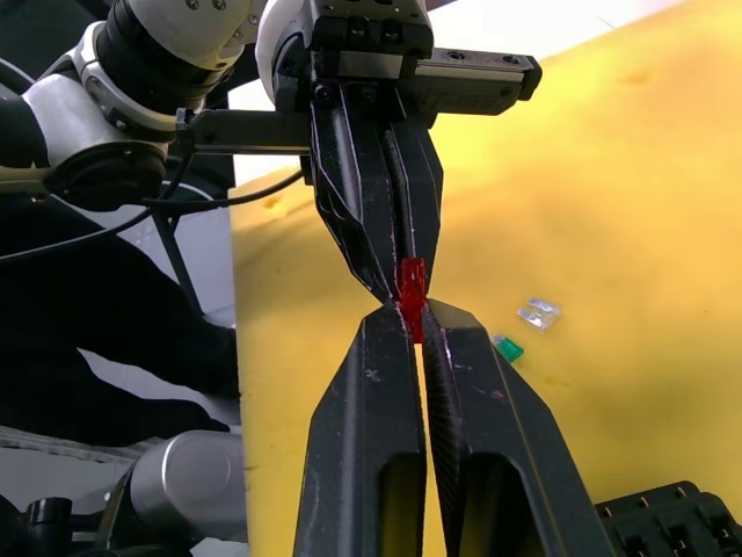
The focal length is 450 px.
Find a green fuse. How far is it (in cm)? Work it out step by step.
Location: (516, 351)
Edge pixels: (496, 335), (518, 358)
Span in the image = √((518 - 496)² + (358 - 335)²) = 32 px
Physical span ≈ 1.8 cm
Depth = focal length · physical span / span in the image = 450 · 1.8 / 32 = 25.3 cm
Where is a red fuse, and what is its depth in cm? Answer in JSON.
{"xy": [413, 301], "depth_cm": 9.5}
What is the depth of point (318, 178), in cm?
12.3
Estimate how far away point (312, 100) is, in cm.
13.6
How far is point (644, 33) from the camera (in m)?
0.386
